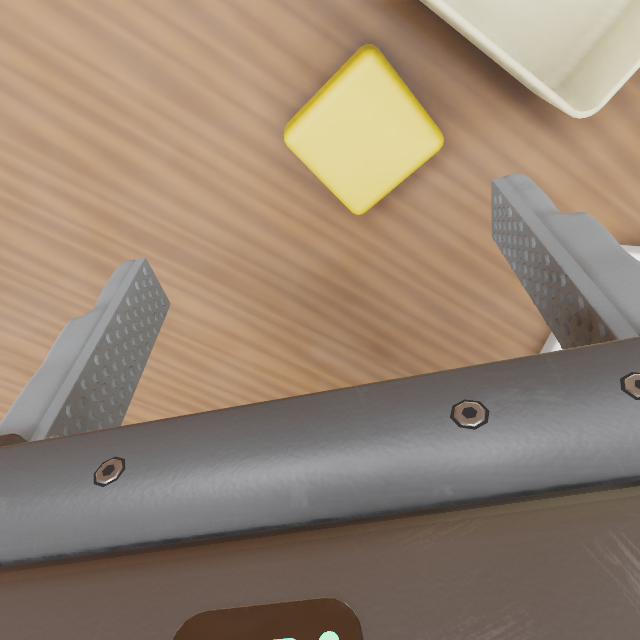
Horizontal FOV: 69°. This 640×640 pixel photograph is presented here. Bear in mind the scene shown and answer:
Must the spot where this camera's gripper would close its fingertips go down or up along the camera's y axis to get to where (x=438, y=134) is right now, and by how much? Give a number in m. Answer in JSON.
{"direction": "up", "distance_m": 0.066}

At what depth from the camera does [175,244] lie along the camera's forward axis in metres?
0.284

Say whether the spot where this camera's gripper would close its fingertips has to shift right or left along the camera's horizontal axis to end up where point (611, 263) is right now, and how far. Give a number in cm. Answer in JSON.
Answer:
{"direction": "right", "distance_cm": 6.0}

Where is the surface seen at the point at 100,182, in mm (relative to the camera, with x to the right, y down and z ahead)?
(-123, -77, 259)

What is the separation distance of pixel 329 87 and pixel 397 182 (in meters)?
0.057

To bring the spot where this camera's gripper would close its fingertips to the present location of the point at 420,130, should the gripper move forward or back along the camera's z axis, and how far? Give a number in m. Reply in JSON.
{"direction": "forward", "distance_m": 0.071}

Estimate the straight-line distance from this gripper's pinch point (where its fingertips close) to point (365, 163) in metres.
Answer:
0.100

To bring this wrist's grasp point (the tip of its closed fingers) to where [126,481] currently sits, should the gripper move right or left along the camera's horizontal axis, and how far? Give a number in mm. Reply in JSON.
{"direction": "left", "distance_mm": 26}

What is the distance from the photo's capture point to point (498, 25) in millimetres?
212

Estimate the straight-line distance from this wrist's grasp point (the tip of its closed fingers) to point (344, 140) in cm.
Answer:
9.8

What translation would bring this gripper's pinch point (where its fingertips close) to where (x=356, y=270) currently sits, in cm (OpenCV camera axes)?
(2.4, -0.8, 14.5)

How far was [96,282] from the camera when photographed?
0.985 ft

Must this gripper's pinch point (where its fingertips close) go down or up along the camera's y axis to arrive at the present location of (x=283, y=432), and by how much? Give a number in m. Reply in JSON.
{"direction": "down", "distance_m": 0.039}

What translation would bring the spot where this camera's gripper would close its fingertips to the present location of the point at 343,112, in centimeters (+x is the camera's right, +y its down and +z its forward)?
(1.2, -7.3, 6.6)

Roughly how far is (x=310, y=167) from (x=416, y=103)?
5.8cm

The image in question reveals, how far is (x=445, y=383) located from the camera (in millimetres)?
64

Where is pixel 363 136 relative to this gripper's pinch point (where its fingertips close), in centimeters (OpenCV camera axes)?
(2.2, -6.5, 7.3)

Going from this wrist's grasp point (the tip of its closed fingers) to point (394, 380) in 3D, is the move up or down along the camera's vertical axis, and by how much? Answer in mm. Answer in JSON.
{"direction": "down", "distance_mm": 33}

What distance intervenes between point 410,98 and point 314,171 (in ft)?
0.185

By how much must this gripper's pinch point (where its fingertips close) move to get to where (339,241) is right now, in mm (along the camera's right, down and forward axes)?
(13, -24, 133)
